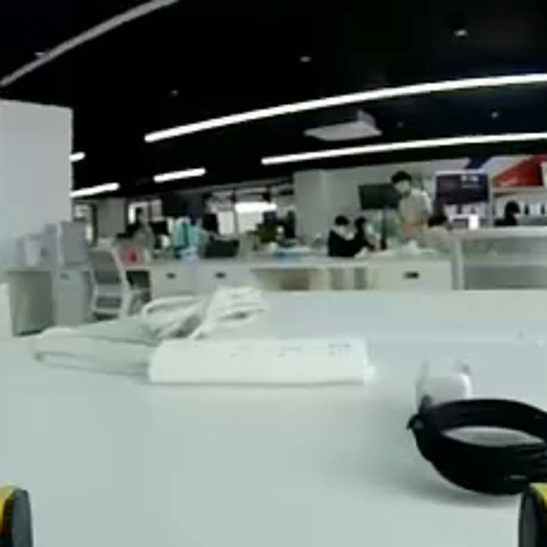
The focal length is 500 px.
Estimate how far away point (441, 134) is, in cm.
503.8
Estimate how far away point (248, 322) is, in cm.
82.7
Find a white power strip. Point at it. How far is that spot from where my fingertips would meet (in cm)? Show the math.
Where the fingertips would meet: pixel (315, 485), depth ≈ 12.8 cm
White power strip: pixel (179, 362), depth ≈ 47.2 cm
Forward = object depth - fingertip depth = 47.2 - 12.8 = 34.4 cm
Right of the fingertips ≈ -10.1 cm
Down from the fingertips ≈ 2.4 cm
Distance = √(forward² + right² + down²) = √(34.4² + (-10.1)² + 2.4²) = 35.9 cm
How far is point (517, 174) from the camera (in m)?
4.73
